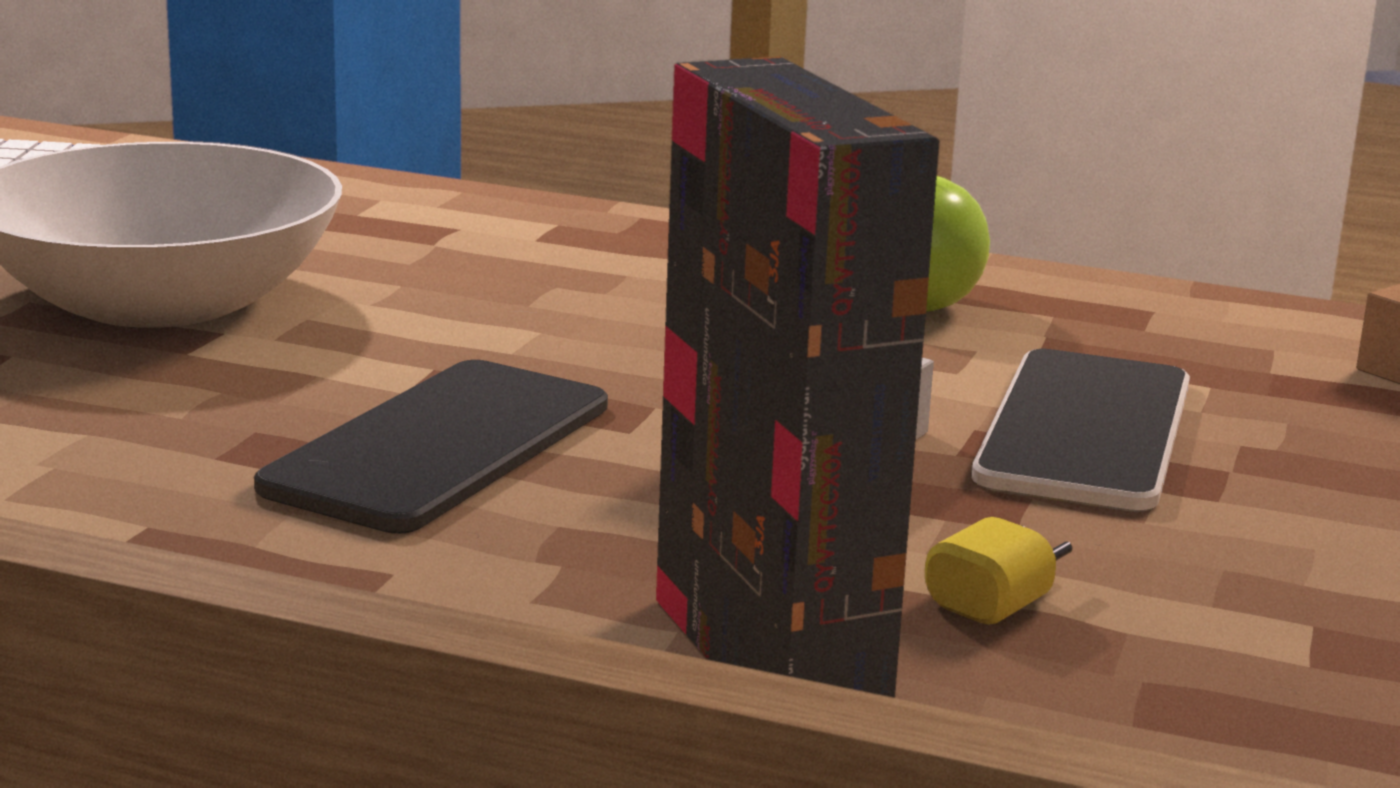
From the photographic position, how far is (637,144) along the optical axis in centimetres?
446.6

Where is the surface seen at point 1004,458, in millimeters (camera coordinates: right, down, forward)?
(120, 25, 860)

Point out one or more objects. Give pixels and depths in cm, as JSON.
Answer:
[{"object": "bowl", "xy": [156, 213], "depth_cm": 107.0}]

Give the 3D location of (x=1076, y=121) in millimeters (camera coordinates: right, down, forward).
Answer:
(509, -368, 2950)

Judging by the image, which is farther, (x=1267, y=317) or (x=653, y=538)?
(x=1267, y=317)

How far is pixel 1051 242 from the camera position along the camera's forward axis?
3.019 m

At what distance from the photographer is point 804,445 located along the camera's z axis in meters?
0.626

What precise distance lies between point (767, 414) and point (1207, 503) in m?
0.270

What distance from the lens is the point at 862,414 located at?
63.0cm

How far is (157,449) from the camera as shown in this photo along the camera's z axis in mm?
857

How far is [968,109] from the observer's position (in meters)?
2.995

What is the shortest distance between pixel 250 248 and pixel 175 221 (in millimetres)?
140

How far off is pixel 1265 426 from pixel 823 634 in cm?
34.3

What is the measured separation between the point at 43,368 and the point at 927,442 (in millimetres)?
377

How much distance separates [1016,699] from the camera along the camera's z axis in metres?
0.697

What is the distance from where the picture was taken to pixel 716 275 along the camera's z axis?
670mm

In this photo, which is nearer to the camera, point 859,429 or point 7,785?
point 7,785
